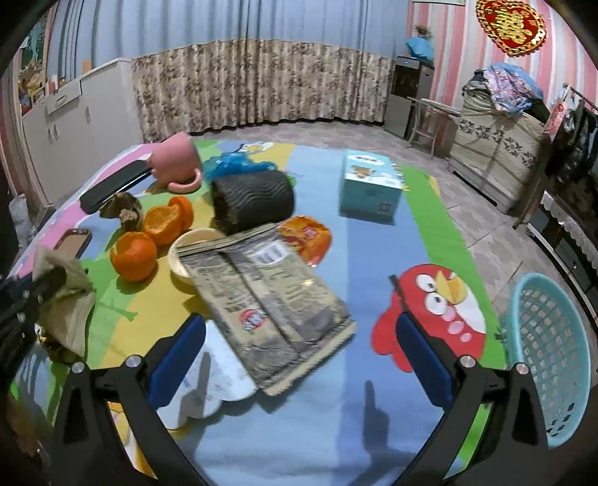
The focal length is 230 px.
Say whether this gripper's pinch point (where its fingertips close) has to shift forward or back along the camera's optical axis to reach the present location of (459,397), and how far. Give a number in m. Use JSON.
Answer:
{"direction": "back", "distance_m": 0.085}

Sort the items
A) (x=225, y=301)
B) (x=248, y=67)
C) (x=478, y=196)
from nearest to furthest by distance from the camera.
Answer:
1. (x=225, y=301)
2. (x=478, y=196)
3. (x=248, y=67)

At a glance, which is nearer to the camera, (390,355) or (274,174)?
(390,355)

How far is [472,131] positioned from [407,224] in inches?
76.91

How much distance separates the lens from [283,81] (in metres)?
1.915

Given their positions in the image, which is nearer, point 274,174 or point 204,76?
point 274,174

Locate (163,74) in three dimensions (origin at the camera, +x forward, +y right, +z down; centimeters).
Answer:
(136.3, -122.2, -153.6)

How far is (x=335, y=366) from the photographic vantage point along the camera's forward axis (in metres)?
0.145

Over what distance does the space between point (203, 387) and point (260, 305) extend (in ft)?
0.226

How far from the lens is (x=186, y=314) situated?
16.8cm

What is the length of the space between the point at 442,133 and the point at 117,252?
2.752 metres

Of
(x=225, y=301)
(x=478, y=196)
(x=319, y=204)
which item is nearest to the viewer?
(x=225, y=301)

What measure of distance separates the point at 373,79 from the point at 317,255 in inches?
113.58

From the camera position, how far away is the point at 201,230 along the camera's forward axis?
21.7 cm

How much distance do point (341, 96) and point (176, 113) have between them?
1.798m

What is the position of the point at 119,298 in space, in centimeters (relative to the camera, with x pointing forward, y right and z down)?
(16.6, -17.3, 5.1)

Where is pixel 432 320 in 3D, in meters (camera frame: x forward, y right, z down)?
(0.174, 0.120, 0.068)

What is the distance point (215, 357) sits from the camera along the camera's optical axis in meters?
0.124

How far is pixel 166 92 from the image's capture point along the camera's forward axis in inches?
59.35

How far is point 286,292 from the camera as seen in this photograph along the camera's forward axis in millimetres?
169

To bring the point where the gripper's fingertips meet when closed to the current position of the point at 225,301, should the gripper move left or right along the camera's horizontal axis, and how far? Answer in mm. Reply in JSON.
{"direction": "left", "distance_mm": 51}

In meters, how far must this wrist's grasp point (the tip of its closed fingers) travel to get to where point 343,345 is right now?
0.057

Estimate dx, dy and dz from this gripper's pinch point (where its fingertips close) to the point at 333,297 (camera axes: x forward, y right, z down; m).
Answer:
(0.049, 0.026, 0.005)

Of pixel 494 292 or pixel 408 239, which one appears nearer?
pixel 408 239

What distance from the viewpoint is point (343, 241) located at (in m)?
0.240

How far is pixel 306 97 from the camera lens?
2.132 m

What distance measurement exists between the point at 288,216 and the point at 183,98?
2201 mm
